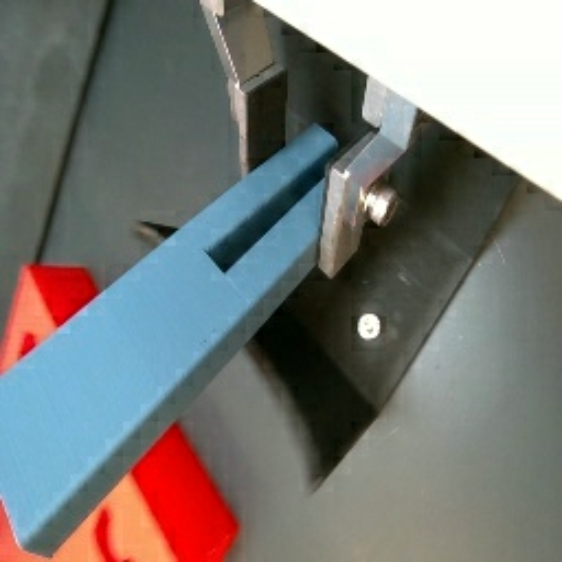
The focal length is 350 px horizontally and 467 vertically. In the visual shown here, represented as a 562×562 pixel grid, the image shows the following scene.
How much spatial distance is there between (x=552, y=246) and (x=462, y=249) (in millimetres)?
34

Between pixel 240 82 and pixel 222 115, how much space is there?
103 millimetres

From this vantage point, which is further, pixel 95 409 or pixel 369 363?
pixel 369 363

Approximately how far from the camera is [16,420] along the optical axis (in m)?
0.098

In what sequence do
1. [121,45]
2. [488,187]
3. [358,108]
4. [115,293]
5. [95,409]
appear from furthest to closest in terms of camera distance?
1. [121,45]
2. [358,108]
3. [488,187]
4. [115,293]
5. [95,409]

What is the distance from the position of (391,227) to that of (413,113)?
7.1 cm

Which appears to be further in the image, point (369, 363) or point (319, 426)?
point (369, 363)

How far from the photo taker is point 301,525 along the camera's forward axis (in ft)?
0.662

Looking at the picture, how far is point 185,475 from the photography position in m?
0.229

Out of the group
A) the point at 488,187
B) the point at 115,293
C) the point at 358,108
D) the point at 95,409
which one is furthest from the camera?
the point at 358,108

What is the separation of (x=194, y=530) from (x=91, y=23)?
1.043 ft

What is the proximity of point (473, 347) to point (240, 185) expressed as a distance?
0.119 metres

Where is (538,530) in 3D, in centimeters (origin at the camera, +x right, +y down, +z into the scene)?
(11.1, 7.8, 14.3)

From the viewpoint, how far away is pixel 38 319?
0.269 metres

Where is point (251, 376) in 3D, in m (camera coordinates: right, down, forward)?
(-0.015, 0.045, 0.222)

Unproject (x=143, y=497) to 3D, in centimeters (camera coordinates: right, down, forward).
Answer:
(-7.8, 9.6, 20.3)

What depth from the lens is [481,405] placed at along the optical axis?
0.506ft

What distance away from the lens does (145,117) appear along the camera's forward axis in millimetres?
278

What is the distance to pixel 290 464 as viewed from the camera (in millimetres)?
206

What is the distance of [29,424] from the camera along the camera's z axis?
0.322ft

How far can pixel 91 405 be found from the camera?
10.2 cm

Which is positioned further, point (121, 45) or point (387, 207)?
point (121, 45)

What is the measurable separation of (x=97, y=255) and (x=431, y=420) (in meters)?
0.288
